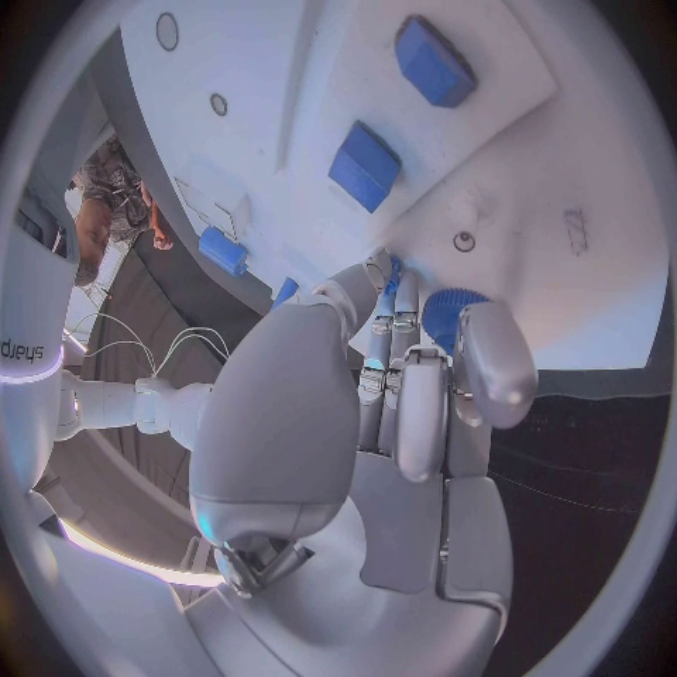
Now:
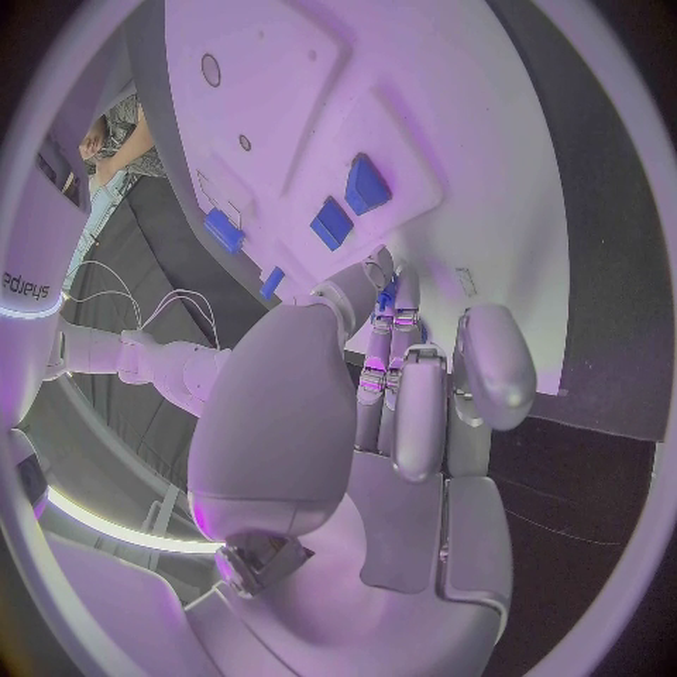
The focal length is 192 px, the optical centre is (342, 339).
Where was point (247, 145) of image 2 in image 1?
[222, 108]
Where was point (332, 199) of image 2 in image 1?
[361, 127]
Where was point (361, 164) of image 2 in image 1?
[419, 27]
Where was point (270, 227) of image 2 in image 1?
[272, 228]
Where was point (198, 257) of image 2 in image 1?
[210, 292]
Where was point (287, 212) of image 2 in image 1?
[290, 193]
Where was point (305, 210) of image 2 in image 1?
[316, 176]
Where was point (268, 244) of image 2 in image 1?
[274, 253]
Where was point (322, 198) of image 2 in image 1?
[342, 137]
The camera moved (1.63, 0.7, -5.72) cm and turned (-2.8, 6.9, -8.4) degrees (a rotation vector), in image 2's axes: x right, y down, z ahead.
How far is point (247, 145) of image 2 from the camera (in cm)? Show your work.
Same point in image 1: (222, 108)
Lens distortion: too large to triangulate
Depth ~ 10.8 cm
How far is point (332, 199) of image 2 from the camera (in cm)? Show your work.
Same point in image 1: (361, 127)
Lens distortion: too large to triangulate
Depth ~ 10.9 cm
